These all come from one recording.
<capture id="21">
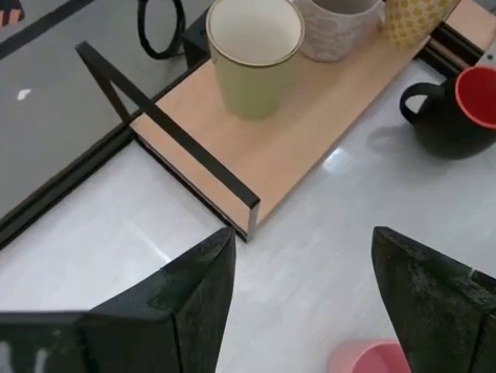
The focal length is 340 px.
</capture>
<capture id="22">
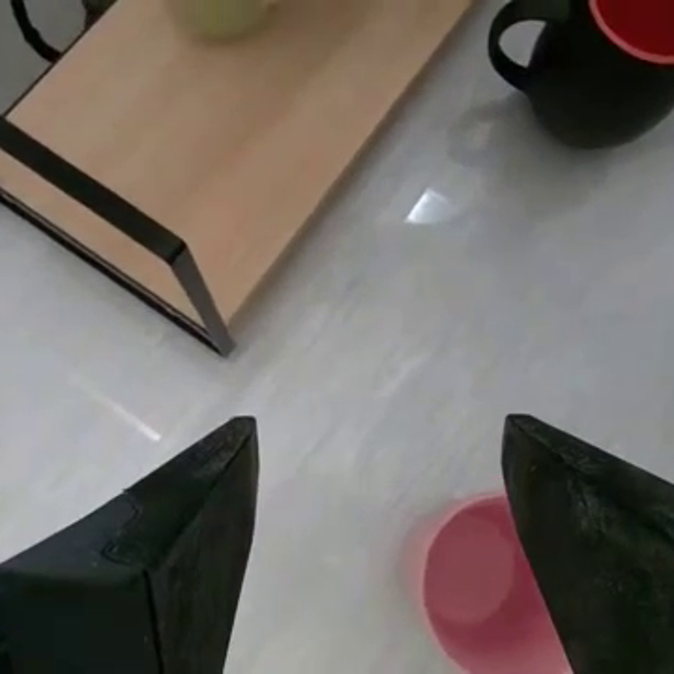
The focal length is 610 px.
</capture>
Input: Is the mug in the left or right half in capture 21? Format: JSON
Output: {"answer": "right"}
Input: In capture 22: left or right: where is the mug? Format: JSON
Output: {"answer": "right"}
